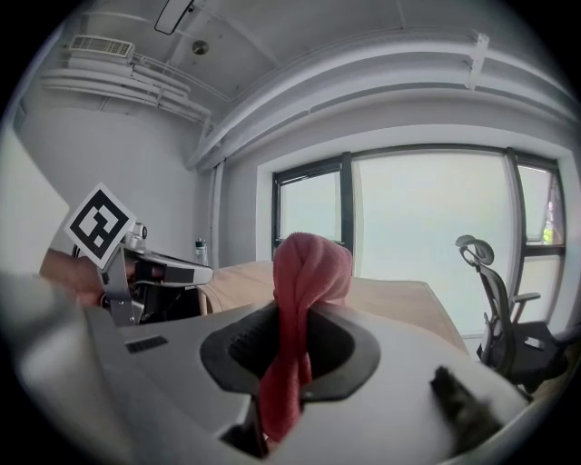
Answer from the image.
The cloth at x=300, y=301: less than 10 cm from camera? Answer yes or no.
Yes.
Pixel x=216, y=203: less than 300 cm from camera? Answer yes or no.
Yes.
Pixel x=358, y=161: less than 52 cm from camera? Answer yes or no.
No.
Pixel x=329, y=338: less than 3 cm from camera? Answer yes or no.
No.
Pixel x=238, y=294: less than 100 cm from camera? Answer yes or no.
Yes.
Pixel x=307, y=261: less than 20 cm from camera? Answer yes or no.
Yes.
